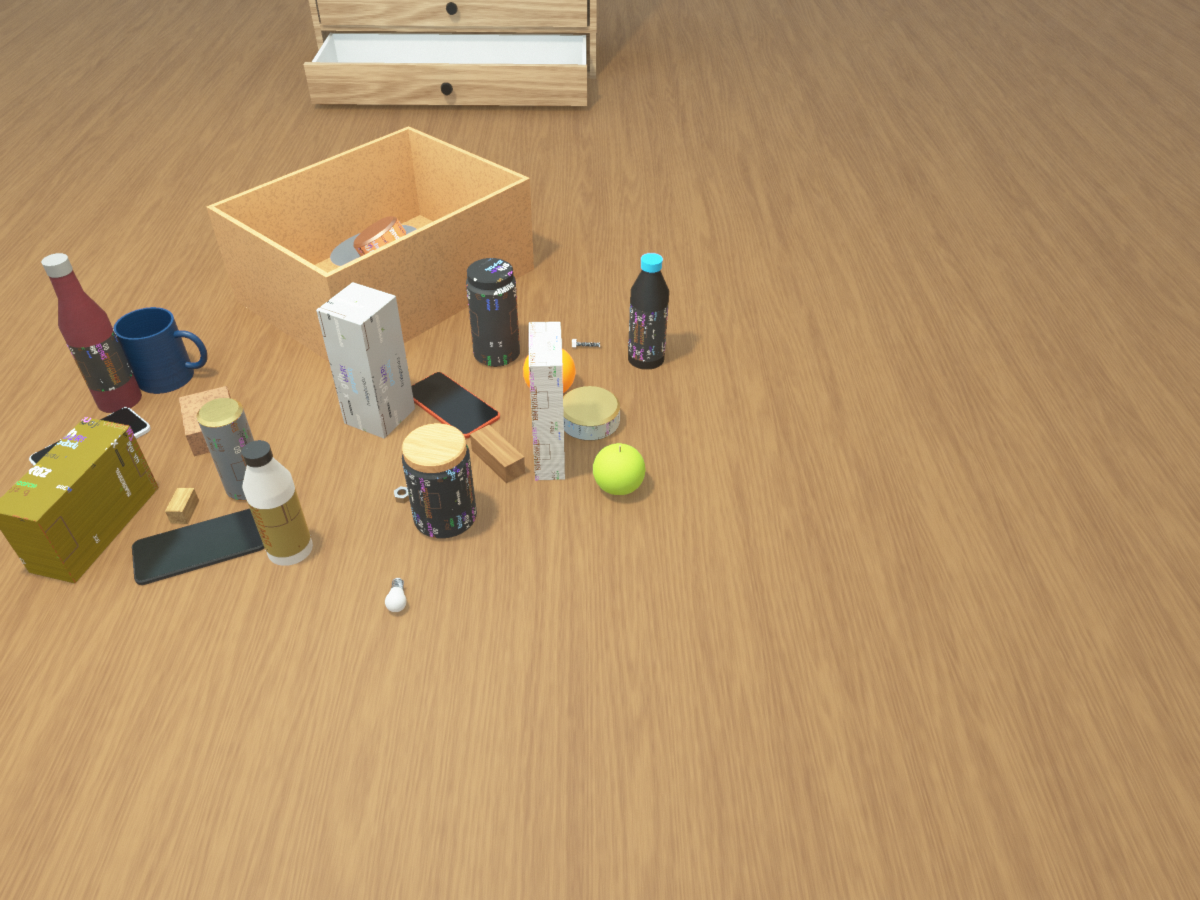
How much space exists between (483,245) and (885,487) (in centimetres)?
72.7

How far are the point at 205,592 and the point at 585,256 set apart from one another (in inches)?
34.32

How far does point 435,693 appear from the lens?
3.075 feet

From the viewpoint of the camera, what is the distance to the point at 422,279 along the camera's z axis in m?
1.36

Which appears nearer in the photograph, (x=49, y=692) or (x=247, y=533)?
(x=49, y=692)

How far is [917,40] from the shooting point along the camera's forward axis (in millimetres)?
2441

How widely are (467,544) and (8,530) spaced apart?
0.51 meters

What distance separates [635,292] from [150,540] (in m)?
0.71

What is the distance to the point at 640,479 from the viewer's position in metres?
1.13

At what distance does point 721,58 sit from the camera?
2322mm

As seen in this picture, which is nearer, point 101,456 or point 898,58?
point 101,456

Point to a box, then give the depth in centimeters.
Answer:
[76,499], 101.5 centimeters

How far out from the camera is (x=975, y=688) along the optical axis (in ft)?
3.11

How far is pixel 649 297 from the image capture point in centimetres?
126.3

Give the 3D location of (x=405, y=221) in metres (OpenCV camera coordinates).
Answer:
(-0.365, -0.429, 1.665)

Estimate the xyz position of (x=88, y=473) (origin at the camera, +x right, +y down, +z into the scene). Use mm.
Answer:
(-592, 27, 1026)

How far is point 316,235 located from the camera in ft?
5.01

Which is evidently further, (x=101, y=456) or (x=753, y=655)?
(x=101, y=456)
